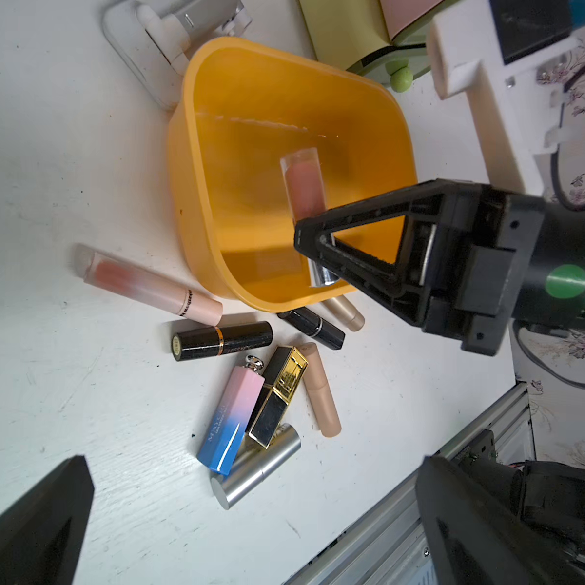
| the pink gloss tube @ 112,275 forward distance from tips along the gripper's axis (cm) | 11.9 |
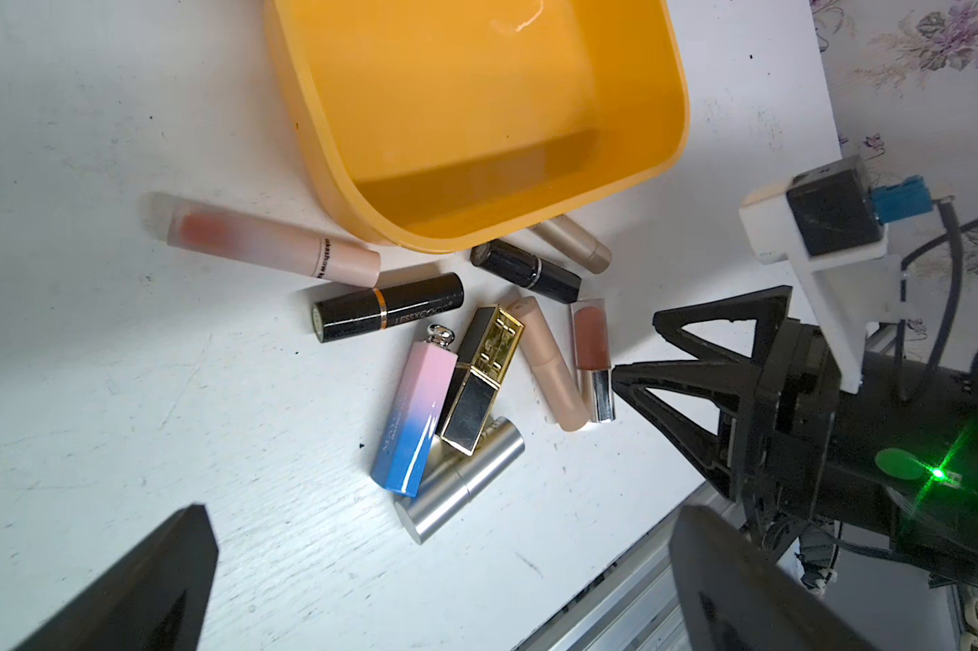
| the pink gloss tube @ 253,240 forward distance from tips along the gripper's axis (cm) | 12.5 |
